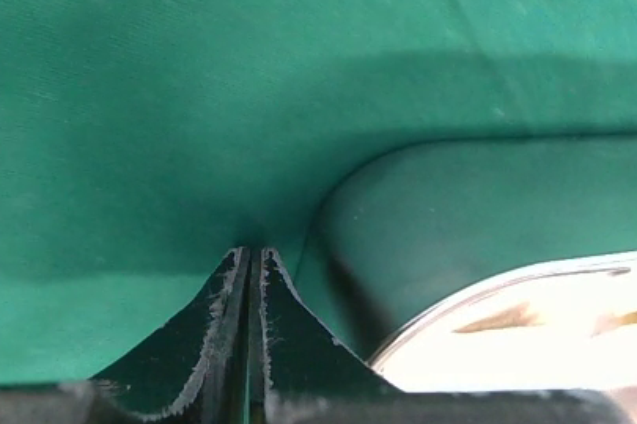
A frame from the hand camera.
Operator: What's the straight-line gap from fingertip to the dark green matte fabric drape?
(A) 7.1 cm
(B) 4.9 cm
Robot: (A) 7.1 cm
